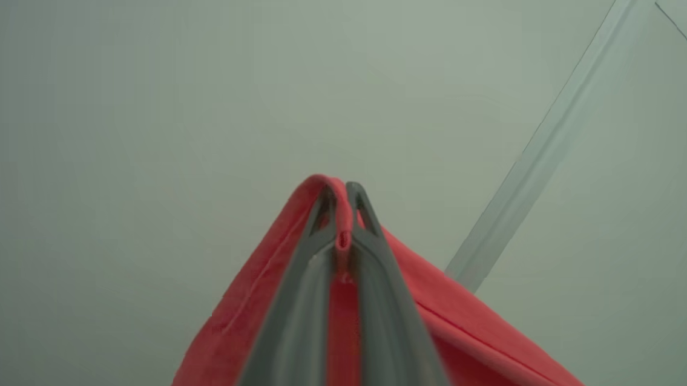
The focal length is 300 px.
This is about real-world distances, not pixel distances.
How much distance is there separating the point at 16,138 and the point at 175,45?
0.206m

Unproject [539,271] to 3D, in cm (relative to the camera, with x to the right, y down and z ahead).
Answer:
(32.4, 13.1, 50.5)

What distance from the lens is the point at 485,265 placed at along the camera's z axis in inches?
18.79

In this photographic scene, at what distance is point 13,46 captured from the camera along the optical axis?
271mm

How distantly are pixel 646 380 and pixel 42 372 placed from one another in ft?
3.622

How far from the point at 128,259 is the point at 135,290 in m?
0.041

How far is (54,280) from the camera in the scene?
0.331 meters

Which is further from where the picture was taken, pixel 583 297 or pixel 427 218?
pixel 583 297

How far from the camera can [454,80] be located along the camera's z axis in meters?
0.403

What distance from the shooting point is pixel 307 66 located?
1.152ft

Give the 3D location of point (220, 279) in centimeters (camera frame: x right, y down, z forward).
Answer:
(-15.8, 11.1, 37.8)

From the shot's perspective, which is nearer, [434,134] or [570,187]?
[434,134]

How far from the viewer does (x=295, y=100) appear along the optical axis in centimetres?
35.6

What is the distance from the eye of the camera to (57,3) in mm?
273

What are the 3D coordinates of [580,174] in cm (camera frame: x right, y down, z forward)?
(38.6, -3.0, 48.9)

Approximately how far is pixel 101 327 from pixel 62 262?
95mm

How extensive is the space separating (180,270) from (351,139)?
0.901ft

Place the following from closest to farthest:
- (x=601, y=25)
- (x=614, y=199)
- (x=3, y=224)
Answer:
(x=3, y=224)
(x=601, y=25)
(x=614, y=199)

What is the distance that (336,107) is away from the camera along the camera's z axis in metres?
0.370

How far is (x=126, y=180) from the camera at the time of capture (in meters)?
0.328

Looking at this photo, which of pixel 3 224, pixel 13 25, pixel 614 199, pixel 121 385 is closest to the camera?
pixel 13 25

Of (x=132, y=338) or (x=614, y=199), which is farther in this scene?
(x=614, y=199)

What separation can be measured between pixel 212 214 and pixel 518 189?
0.448 metres
